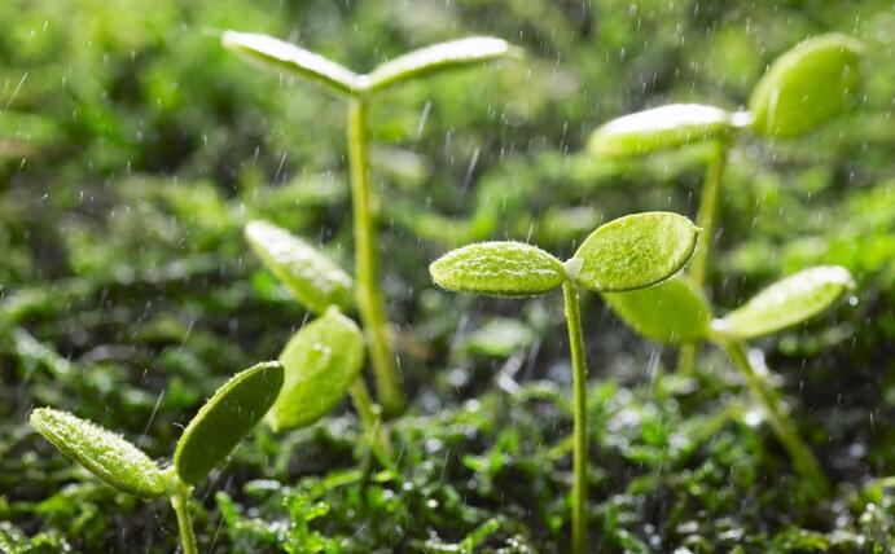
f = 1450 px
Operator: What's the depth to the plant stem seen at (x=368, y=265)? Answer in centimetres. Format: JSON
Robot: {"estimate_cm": 24.6}
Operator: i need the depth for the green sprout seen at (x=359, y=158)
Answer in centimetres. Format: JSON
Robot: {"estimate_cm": 24.2}
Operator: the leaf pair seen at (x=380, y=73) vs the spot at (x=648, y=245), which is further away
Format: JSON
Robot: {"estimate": "leaf pair seen at (x=380, y=73)"}
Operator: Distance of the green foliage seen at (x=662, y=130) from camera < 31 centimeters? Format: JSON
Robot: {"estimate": true}
